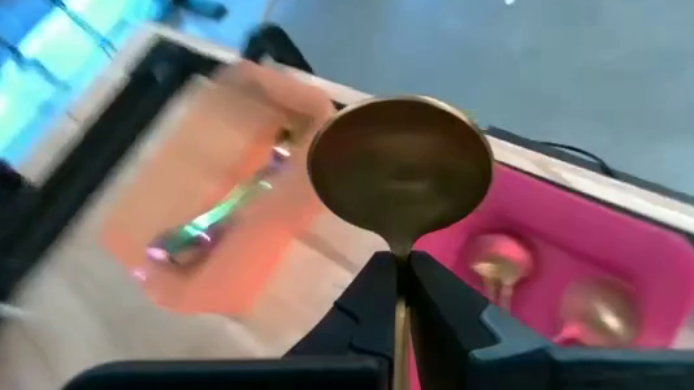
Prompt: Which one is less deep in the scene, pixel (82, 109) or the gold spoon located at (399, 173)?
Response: The nearer one is the gold spoon located at (399, 173).

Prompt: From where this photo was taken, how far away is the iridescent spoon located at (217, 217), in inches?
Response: Roughly 14.1 in from the viewpoint.

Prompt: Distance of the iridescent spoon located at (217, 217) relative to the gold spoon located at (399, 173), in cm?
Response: About 28.4 cm, straight-line.

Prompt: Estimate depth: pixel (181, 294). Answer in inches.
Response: About 11.3 in from the camera.

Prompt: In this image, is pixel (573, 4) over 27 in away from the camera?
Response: Yes.

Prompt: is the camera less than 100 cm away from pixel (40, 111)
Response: No.

